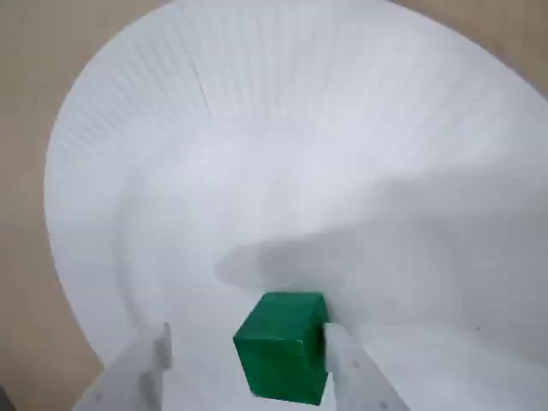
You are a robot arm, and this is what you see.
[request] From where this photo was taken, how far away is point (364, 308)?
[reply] approx. 5.0 inches
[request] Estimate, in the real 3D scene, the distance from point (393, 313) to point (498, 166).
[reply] approx. 2.6 inches
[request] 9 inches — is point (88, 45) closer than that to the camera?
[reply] yes
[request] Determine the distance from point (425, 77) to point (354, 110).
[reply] approx. 0.8 inches
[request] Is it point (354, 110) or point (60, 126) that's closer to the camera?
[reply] point (354, 110)
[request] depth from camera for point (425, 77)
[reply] approx. 3.4 inches
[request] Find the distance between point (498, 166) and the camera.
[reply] approx. 3.4 inches
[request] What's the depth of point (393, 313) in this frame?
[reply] approx. 4.8 inches
